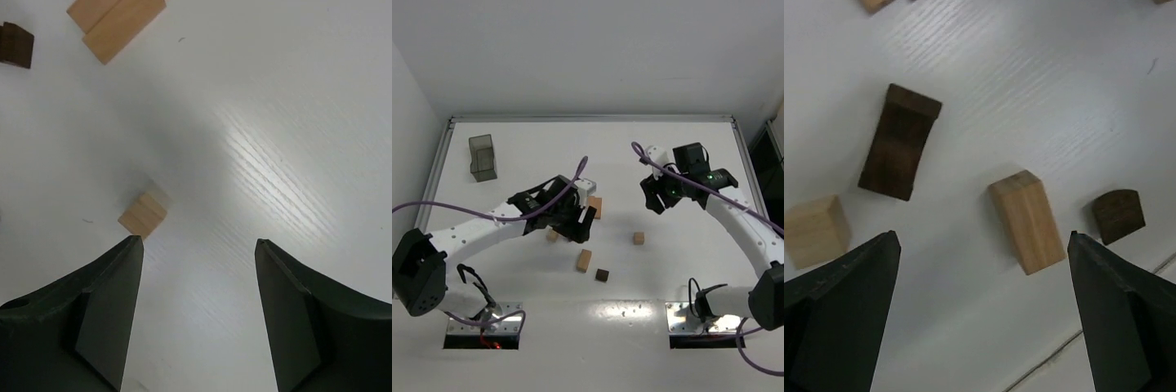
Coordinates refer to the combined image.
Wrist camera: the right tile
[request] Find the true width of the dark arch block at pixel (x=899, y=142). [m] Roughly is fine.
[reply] Roughly 0.03 meters
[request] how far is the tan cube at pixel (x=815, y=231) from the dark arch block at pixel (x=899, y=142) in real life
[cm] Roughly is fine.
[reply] Roughly 7 centimeters
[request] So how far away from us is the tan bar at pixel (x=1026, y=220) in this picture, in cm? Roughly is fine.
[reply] Roughly 23 centimeters
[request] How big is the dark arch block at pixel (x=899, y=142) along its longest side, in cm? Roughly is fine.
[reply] Roughly 6 centimeters
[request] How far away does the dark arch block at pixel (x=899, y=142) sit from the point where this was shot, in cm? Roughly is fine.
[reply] Roughly 22 centimeters
